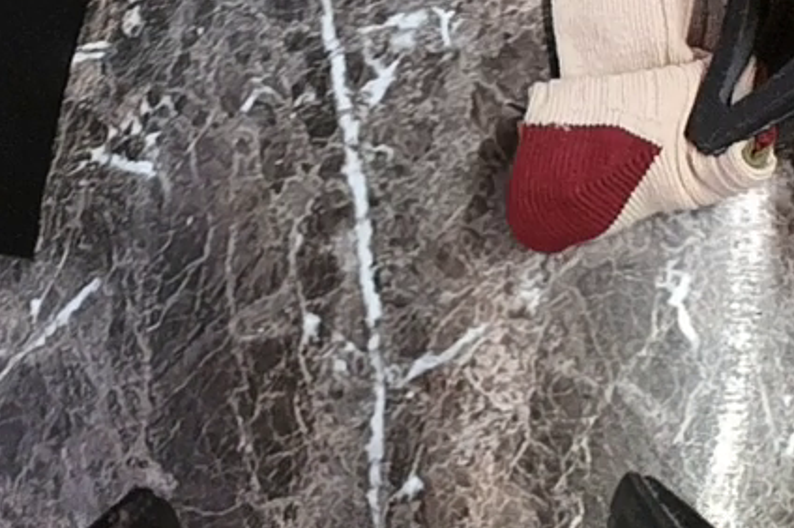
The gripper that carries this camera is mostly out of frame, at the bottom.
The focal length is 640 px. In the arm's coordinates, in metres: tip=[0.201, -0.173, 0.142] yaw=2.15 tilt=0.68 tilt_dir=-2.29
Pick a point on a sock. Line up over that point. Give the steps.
Sock: at (607, 160)
Where the gripper would land: (474, 417)
Gap right in the picture ≈ 0.047 m
Gap up in the picture ≈ 0.081 m
Picture right, in the arm's axes = (cos(yaw), sin(yaw)) = (cos(2.15), sin(2.15)) = (-0.547, 0.837)
Picture up, in the arm's axes = (-sin(yaw), cos(yaw)) = (-0.837, -0.547)
Move = gap right × picture right + gap up × picture up = 0.047 × (-0.547, 0.837) + 0.081 × (-0.837, -0.547) = (-0.094, -0.005) m
Goal = tip + move = (0.201, -0.173) + (-0.094, -0.005) = (0.107, -0.178) m
Length of the move = √((-0.094)² + (-0.005)²) = 0.094 m
Lined up before the move (within 0.02 m)? 0.094 ≥ 0.02, so no
